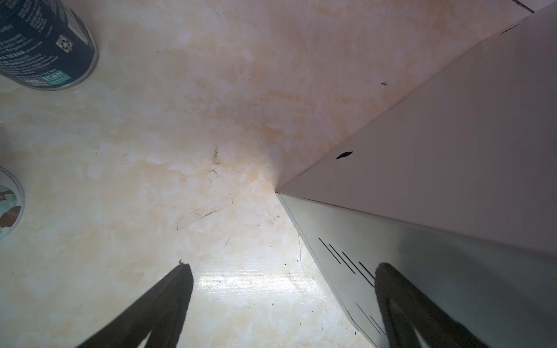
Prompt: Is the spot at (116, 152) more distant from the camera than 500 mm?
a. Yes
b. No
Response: b

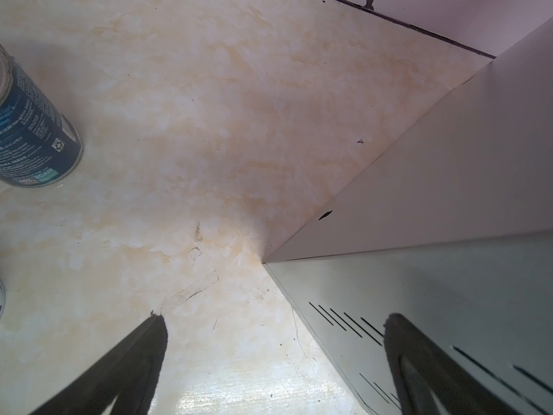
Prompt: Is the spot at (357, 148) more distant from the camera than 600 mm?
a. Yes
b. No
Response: b

